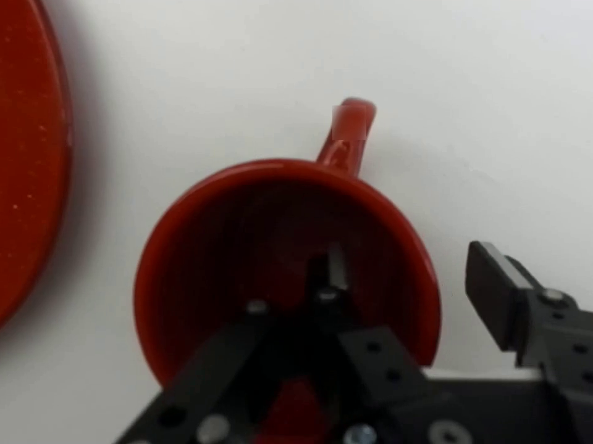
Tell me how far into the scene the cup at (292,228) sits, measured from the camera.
209 mm
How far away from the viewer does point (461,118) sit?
197 mm
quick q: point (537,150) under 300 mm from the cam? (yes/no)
yes
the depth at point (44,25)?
206 mm
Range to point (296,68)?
205 mm
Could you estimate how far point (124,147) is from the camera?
223 mm
